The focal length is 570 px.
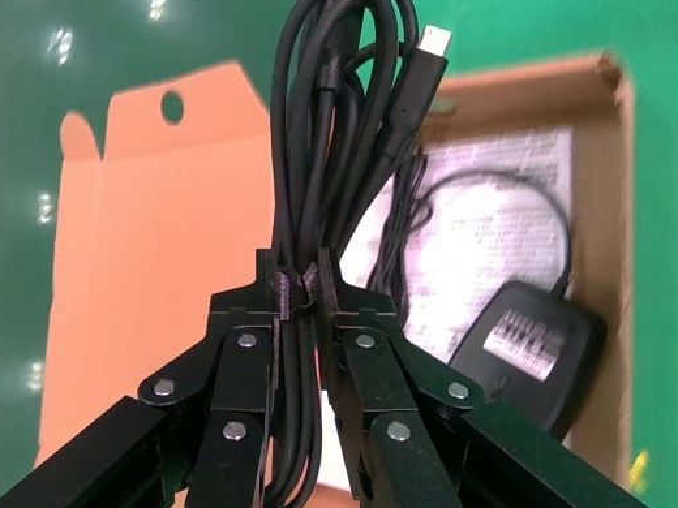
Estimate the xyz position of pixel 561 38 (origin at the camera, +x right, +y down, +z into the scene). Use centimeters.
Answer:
(10.8, -10.7, 29.6)

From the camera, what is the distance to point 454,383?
0.12m

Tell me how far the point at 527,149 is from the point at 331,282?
18.1 cm

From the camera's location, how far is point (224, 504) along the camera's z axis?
78mm

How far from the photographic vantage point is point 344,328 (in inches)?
5.13

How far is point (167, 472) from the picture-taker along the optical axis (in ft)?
0.33

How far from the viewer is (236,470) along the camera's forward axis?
85mm

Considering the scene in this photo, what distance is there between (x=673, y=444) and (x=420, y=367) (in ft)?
0.65

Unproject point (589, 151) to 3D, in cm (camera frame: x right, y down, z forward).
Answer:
(11.4, -4.7, 27.8)

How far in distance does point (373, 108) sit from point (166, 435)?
3.96 inches

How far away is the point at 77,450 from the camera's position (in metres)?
0.09

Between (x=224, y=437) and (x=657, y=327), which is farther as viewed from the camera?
(x=657, y=327)

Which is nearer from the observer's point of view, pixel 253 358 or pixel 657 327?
pixel 253 358

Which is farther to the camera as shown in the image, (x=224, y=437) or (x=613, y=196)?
(x=613, y=196)

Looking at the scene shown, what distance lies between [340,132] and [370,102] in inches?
0.45

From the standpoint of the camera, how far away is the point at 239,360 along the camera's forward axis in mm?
113

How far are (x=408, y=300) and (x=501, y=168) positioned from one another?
3.30 inches

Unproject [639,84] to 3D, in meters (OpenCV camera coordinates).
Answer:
(0.135, -0.078, 0.277)

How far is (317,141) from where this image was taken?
0.16 metres

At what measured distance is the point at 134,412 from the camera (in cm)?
9.8
